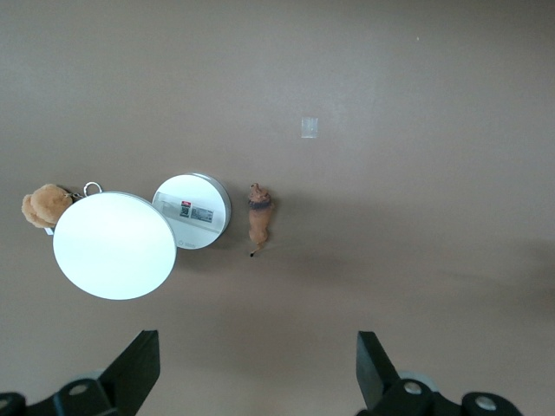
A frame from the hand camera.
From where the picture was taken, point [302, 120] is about 50.7 centimetres away.
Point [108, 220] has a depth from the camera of 32.8 centimetres.
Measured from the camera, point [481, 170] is 50.1 centimetres away.
